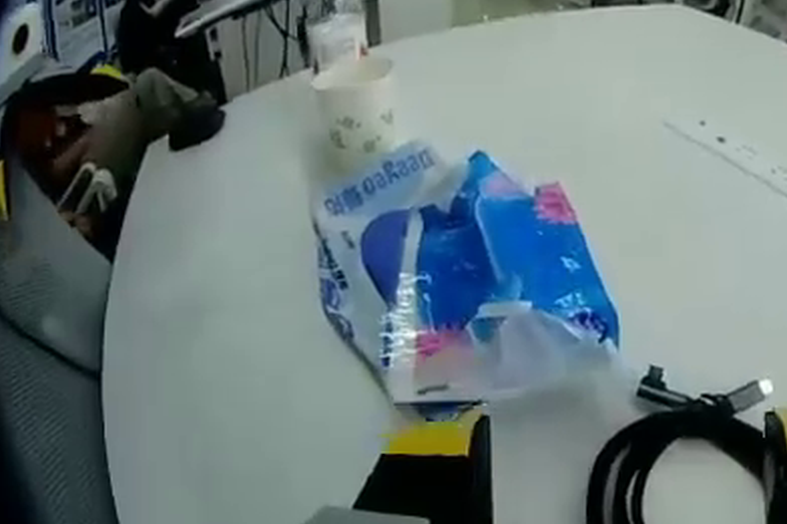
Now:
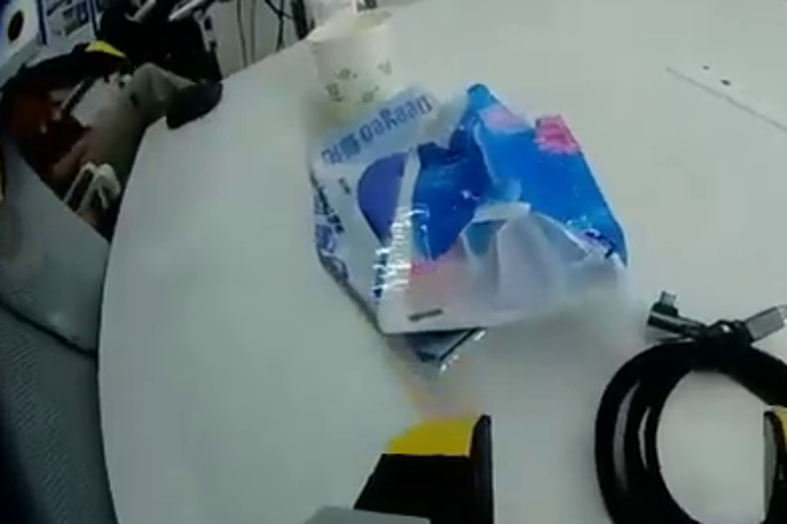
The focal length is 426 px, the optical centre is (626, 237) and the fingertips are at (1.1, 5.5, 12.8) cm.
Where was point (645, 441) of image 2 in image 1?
[632, 504]
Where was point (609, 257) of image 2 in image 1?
[602, 343]
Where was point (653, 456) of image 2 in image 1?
[639, 518]
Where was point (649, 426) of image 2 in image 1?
[636, 489]
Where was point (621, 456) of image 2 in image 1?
[610, 517]
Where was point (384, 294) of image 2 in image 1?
[392, 362]
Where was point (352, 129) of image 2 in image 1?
[355, 180]
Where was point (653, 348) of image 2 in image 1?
[642, 419]
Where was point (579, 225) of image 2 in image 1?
[573, 303]
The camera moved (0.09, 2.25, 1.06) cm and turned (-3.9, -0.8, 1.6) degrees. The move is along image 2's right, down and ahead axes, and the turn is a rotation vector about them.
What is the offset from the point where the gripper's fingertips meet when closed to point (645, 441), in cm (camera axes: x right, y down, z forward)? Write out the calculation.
Same point in image 1: (632, 504)
Lens distortion: too large to triangulate
Depth ~ 14.6 cm
Right of the camera ~ 0.7 cm
Down from the camera ~ 7.6 cm
Offset = (right, down, depth) - fingertips = (0.7, 7.6, 14.6) - (1.1, 5.5, 12.8) = (-0.4, 2.1, 1.8) cm
If I closed now, would that point be between the fingertips? no
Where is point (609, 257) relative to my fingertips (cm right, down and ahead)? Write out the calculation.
Same point in image 1: (602, 343)
Lens distortion: small
Without the rotation = (602, 343) rotated by (3.9, 0.8, -1.6) degrees = (611, 313)
Disparity in y = 313 - 257 = 56 px
Pixels from centre = 313 - 237 = 76 px
Depth = (focal length * move down - pixels from centre * move ahead) / disparity = (426 * 2.25 - 76 * 1.06) / 56 = (958.5 - 80.56) / 56 = 877.94 / 56 = 15.7 cm
Right of the camera = (x - centre x) * depth / focal length = (609 - 626) * 15.7 / 426 = -0.6 cm
Down from the camera = (y - centre y) * depth / focal length = (257 - 237) * 15.7 / 426 = 0.7 cm
Offset = (right, down, depth) - fingertips = (-0.6, 0.7, 15.7) - (1.1, 5.5, 12.8) = (-1.7, -4.8, 2.9) cm
If I closed now, would that point be between the fingertips? no
